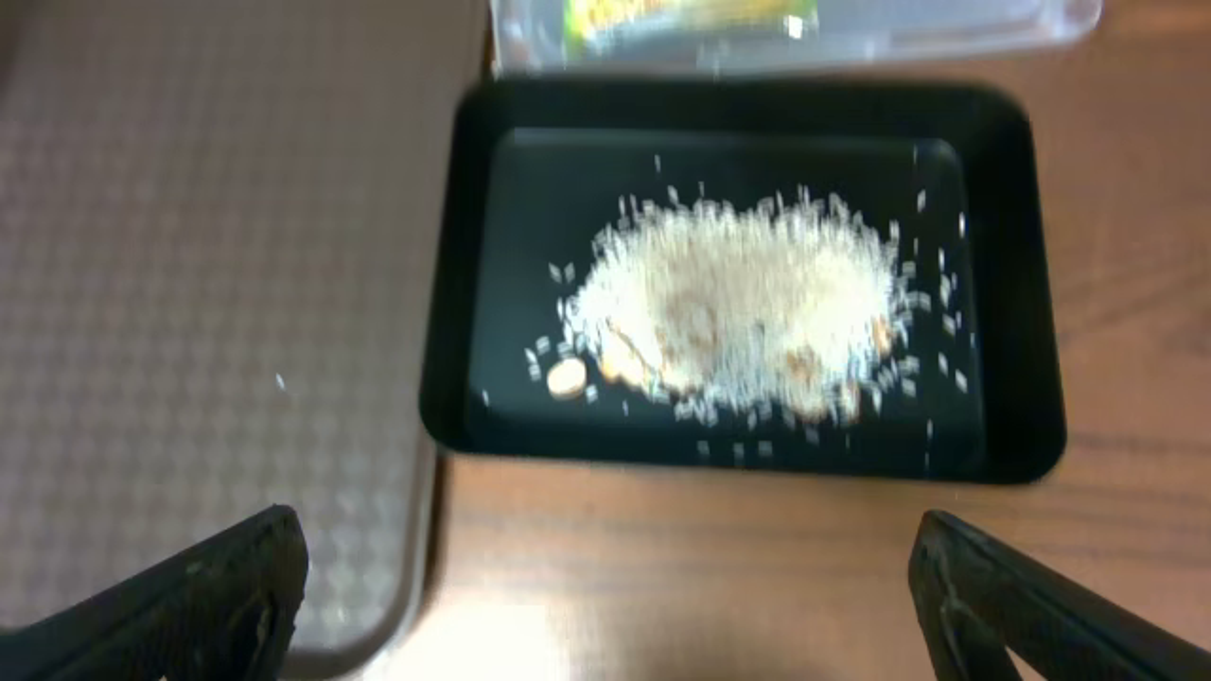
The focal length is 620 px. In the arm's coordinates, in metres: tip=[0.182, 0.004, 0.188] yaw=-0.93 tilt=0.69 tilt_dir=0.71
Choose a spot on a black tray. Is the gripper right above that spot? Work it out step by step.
Black tray: at (561, 140)
Spot straight below the gripper: (624, 519)
Gap right in the picture ≈ -0.033 m
Gap up in the picture ≈ 0.195 m
Picture right, in the arm's axes = (cos(yaw), sin(yaw)) = (cos(-0.93), sin(-0.93)) = (0.598, -0.802)
Picture up, in the arm's axes = (-sin(yaw), cos(yaw)) = (0.802, 0.598)
Move = gap right * picture right + gap up * picture up = -0.033 * (0.598, -0.802) + 0.195 * (0.802, 0.598) = (0.137, 0.143) m
Goal = tip + move = (0.182, 0.004) + (0.137, 0.143) = (0.319, 0.147) m
Length of the move = sqrt(0.137^2 + 0.143^2) = 0.198 m
Lined up (within 0.02 m)? 0.198 >= 0.02, so no
